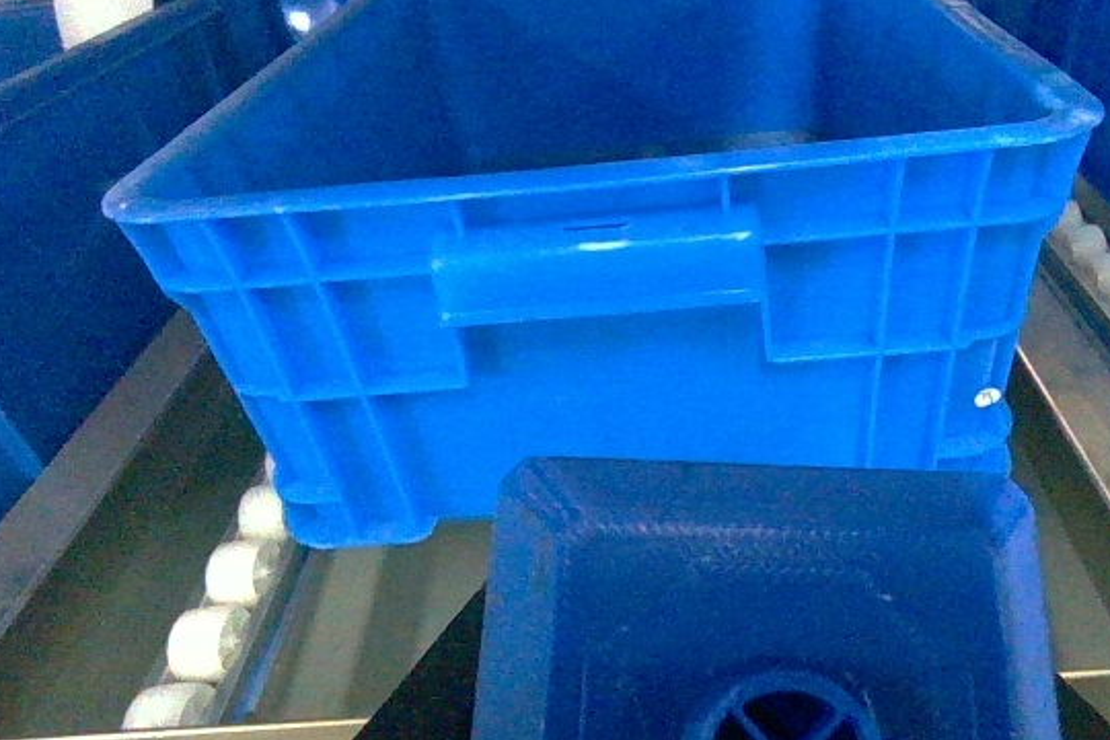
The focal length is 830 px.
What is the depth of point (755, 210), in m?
0.251
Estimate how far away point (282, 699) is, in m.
0.339
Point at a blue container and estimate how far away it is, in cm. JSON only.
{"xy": [473, 239], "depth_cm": 25.5}
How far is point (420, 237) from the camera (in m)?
0.258
